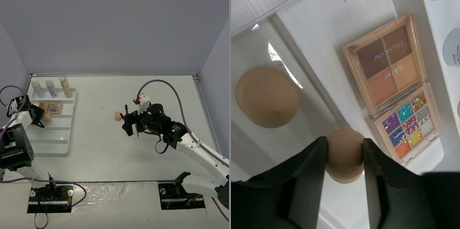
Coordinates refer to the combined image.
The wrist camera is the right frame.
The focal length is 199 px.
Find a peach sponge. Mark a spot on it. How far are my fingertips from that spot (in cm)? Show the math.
Where the fingertips would meet: pixel (345, 141), depth ≈ 14.9 cm
Peach sponge: pixel (342, 155), depth ≈ 13.4 cm
Ahead = object depth - fingertip depth = 13.4 - 14.9 = -1.5 cm
Right of the fingertips ≈ -0.1 cm
Down from the fingertips ≈ 0.8 cm
Total distance = sqrt(ahead^2 + right^2 + down^2) = sqrt((-1.5)^2 + (-0.1)^2 + 0.8^2) = 1.7 cm
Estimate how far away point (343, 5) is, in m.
0.156
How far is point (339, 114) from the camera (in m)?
0.186
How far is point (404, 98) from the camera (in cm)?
19.2
